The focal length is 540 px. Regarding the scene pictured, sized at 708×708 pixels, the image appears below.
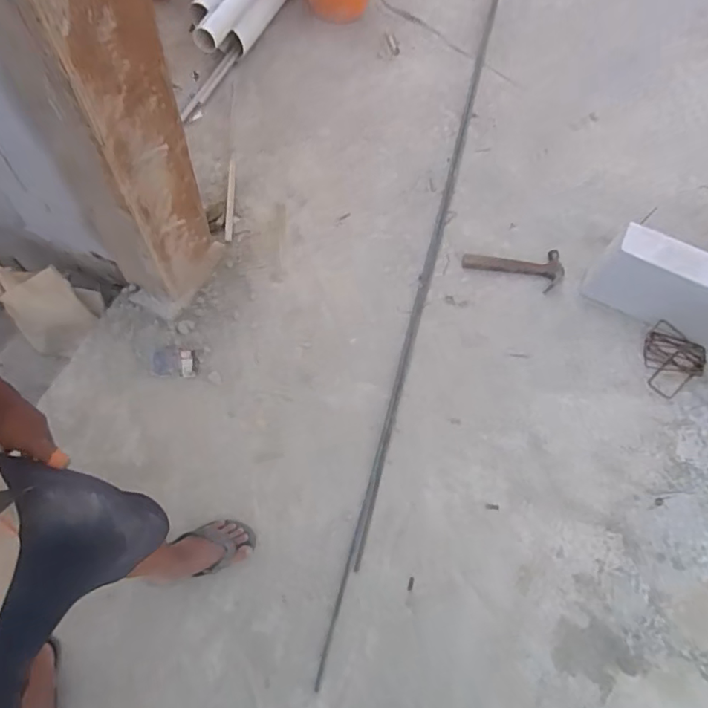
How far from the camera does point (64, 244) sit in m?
1.656

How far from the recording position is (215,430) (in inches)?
54.29

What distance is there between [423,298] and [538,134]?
0.859 metres

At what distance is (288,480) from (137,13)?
1.002m

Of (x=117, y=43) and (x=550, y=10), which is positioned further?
(x=550, y=10)

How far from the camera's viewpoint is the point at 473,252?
1684 mm

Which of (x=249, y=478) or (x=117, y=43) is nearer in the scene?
(x=117, y=43)

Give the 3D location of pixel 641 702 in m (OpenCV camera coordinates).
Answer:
(0.629, 0.770, 1.196)

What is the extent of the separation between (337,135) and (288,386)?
971mm

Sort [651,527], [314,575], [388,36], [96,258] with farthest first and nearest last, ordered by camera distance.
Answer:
[388,36] → [96,258] → [651,527] → [314,575]

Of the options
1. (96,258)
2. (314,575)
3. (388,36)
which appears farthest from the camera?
(388,36)

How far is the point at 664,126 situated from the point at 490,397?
1354 mm

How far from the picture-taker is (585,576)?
4.232ft

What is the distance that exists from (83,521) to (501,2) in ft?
8.172

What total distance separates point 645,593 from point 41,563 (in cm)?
130.7

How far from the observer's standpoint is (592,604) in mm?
1263

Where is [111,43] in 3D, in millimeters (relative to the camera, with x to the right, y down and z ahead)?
(-408, -517, 916)

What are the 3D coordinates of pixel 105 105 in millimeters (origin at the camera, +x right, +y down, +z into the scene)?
(-445, -441, 967)

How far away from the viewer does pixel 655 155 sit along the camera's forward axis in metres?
2.043

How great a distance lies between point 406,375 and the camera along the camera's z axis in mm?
1463

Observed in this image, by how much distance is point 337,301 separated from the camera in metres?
1.564

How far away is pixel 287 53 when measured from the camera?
6.969ft
